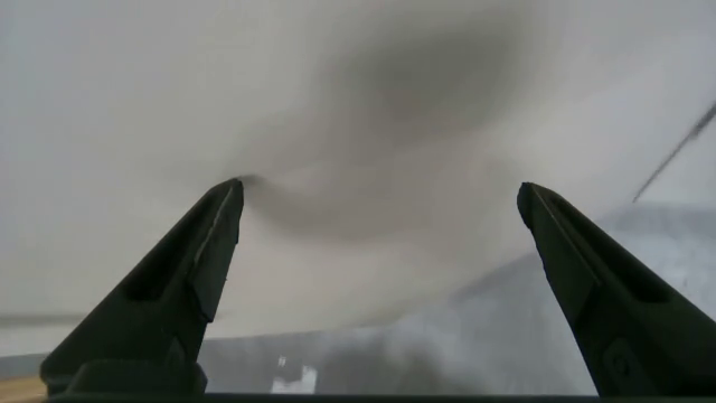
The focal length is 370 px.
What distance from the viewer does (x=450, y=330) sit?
0.653 meters

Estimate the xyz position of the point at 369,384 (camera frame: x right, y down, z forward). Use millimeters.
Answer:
(25, 350, 689)

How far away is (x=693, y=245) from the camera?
52.9 centimetres

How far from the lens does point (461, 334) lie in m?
0.642

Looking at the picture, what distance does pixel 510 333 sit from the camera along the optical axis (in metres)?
0.608

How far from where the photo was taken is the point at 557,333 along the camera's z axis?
57.7 centimetres

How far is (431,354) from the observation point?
0.656 metres

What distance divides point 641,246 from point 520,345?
242mm

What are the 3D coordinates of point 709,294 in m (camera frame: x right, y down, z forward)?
(0.493, 0.133, 0.507)

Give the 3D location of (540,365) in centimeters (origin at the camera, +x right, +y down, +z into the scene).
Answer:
(29.2, 26.3, 57.5)

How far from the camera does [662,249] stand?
21.42 inches

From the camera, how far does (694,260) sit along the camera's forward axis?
524 millimetres

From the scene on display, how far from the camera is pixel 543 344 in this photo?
0.582 meters
